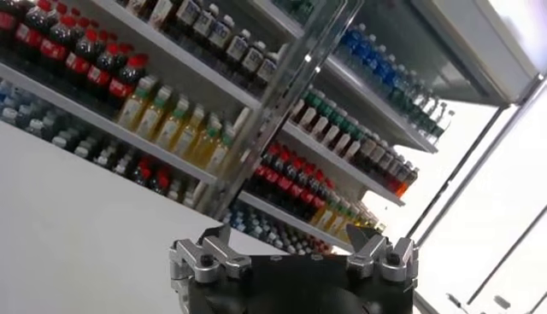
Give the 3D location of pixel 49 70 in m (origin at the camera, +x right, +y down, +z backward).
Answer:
(-0.732, -0.299, -0.915)

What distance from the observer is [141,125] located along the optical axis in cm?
103.2

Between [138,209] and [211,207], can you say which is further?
[211,207]

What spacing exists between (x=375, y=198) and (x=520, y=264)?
210.9cm

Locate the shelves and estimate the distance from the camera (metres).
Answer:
[282,239], 1.436 metres

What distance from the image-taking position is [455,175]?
142.2 cm

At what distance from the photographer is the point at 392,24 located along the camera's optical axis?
4.754 ft

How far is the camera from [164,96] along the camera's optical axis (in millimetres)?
1036

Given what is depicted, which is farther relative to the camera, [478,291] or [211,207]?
[478,291]

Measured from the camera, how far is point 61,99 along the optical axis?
917mm

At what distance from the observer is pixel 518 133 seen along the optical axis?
93.26 inches

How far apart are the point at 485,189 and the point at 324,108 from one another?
82.87 inches

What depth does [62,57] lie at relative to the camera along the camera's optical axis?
0.907m

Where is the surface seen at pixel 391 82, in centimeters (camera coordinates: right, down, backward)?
(56.9, -38.5, -136.1)

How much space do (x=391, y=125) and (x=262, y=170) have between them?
0.809 metres

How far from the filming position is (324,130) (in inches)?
51.81

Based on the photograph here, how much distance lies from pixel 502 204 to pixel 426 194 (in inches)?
36.21

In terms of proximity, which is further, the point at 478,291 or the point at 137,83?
the point at 478,291
